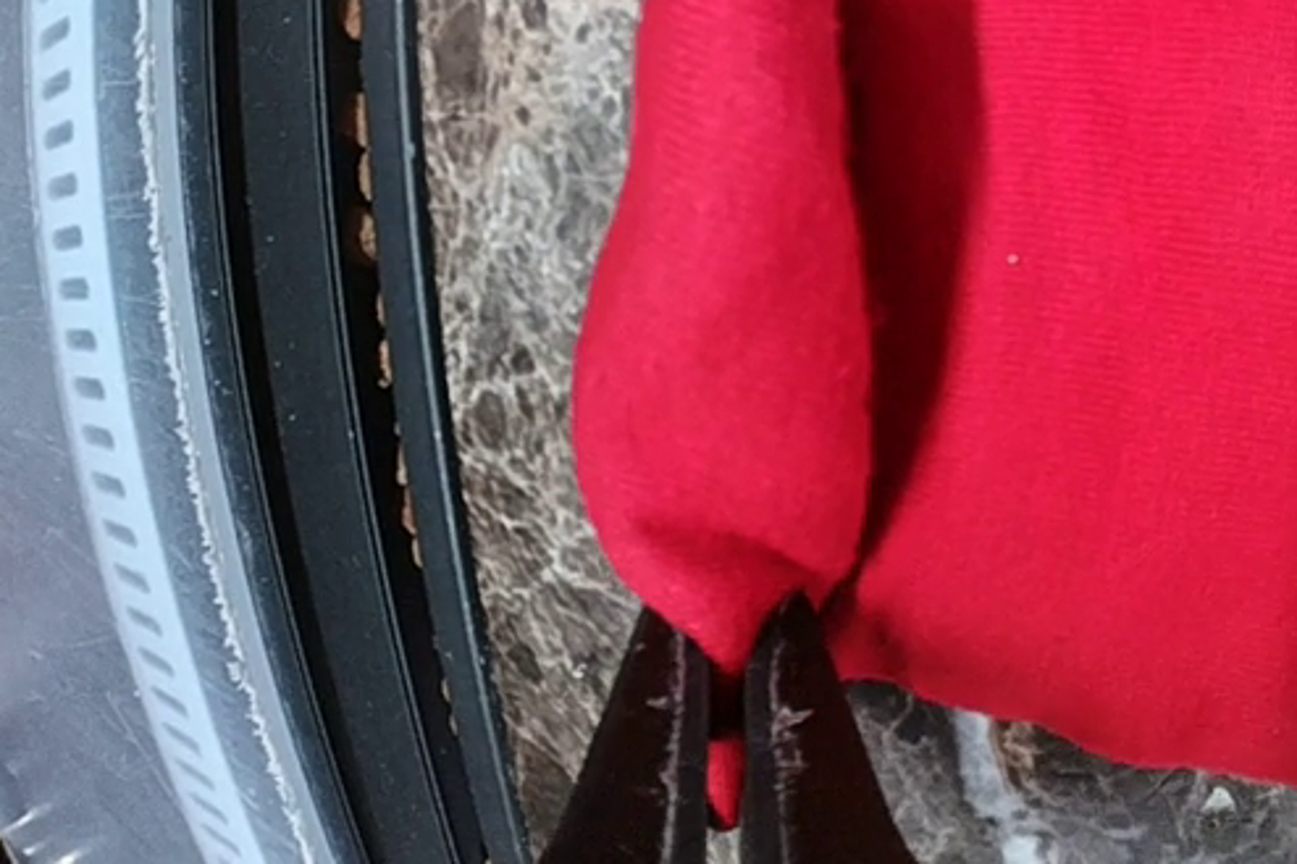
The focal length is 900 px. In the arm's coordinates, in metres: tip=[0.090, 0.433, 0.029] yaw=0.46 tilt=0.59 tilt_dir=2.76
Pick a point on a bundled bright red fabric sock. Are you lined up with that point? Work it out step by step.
Bundled bright red fabric sock: at (1088, 308)
Going straight down, the gripper lands at: (799, 570)
Offset right in the picture ≈ 0.029 m
Offset up in the picture ≈ 0.033 m
Picture right, in the arm's axes = (cos(yaw), sin(yaw)) = (cos(0.46), sin(0.46)) = (0.896, 0.444)
Picture up, in the arm's axes = (-sin(yaw), cos(yaw)) = (-0.444, 0.896)
Move = offset right × picture right + offset up × picture up = 0.029 × (0.896, 0.444) + 0.033 × (-0.444, 0.896) = (0.011, 0.042) m
New position = tip + move = (0.090, 0.433) + (0.011, 0.042) = (0.101, 0.475) m
Distance to move = √(0.011² + 0.042²) = 0.043 m
Lined up (within 0.02 m)? 0.043 ≥ 0.02, so no
